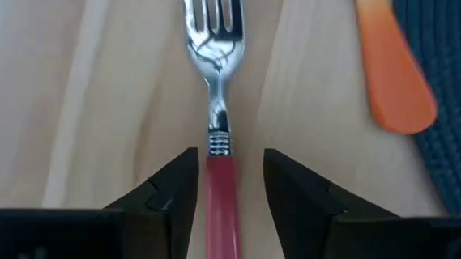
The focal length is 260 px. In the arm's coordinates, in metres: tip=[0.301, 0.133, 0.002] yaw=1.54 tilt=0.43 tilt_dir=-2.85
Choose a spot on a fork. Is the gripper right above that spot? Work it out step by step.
Fork: pixel (218, 57)
Going straight down, the gripper lands at: (232, 159)
Gap right in the image ≈ -0.005 m
Gap up in the image ≈ 0.047 m
Image right, in the arm's axes = (cos(yaw), sin(yaw)) = (cos(1.54), sin(1.54)) = (0.031, 1.000)
Image up, in the arm's axes = (-sin(yaw), cos(yaw)) = (-1.000, 0.031)
Move = gap right × image right + gap up × image up = -0.005 × (0.031, 1.000) + 0.047 × (-1.000, 0.031) = (-0.047, -0.004) m
Goal = tip + move = (0.301, 0.133) + (-0.047, -0.004) = (0.254, 0.129) m
Distance to move = √((-0.047)² + (-0.004)²) = 0.047 m
Lined up (within 0.02 m)? 0.047 ≥ 0.02, so no
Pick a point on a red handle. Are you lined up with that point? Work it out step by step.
Red handle: pixel (223, 201)
Going straight down, the gripper lands at: (232, 159)
Gap right in the image ≈ -0.003 m
Gap up in the image ≈ -0.019 m
Image right, in the arm's axes = (cos(yaw), sin(yaw)) = (cos(1.54), sin(1.54)) = (0.031, 1.000)
Image up, in the arm's axes = (-sin(yaw), cos(yaw)) = (-1.000, 0.031)
Move = gap right × image right + gap up × image up = -0.003 × (0.031, 1.000) + (-0.019) × (-1.000, 0.031) = (0.019, -0.004) m
Goal = tip + move = (0.301, 0.133) + (0.019, -0.004) = (0.320, 0.129) m
Distance to move = √(0.019² + (-0.004)²) = 0.019 m
Lined up (within 0.02 m)? 0.019 < 0.02, so yes
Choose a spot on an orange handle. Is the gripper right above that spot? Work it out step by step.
Orange handle: pixel (391, 72)
Going straight down, the gripper lands at: (232, 159)
Gap right in the image ≈ 0.071 m
Gap up in the image ≈ 0.039 m
Image right, in the arm's axes = (cos(yaw), sin(yaw)) = (cos(1.54), sin(1.54)) = (0.031, 1.000)
Image up, in the arm's axes = (-sin(yaw), cos(yaw)) = (-1.000, 0.031)
Move = gap right × image right + gap up × image up = 0.071 × (0.031, 1.000) + 0.039 × (-1.000, 0.031) = (-0.037, 0.072) m
Goal = tip + move = (0.301, 0.133) + (-0.037, 0.072) = (0.264, 0.205) m
Distance to move = √((-0.037)² + 0.072²) = 0.081 m
Lined up (within 0.02 m)? 0.081 ≥ 0.02, so no
